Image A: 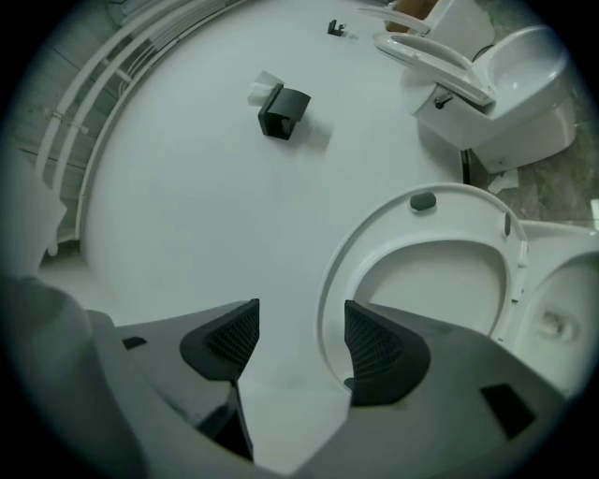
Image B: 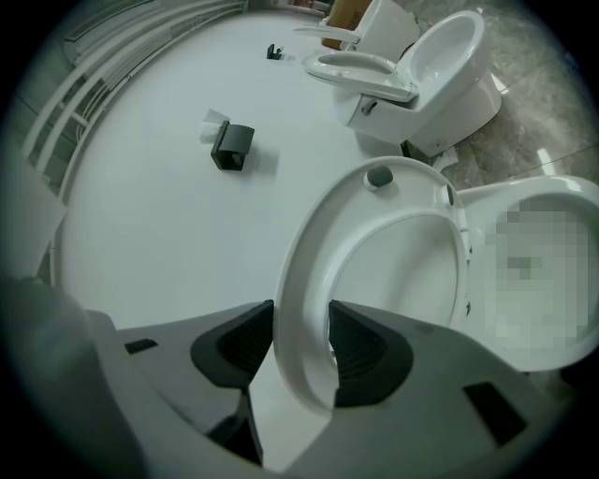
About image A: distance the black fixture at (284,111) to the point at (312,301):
663 mm
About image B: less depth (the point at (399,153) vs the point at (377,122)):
the point at (377,122)
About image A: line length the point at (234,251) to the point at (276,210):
210 mm
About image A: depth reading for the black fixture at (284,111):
365 mm
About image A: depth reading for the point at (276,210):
472 mm
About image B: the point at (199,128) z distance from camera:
493 mm
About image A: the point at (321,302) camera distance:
172 mm
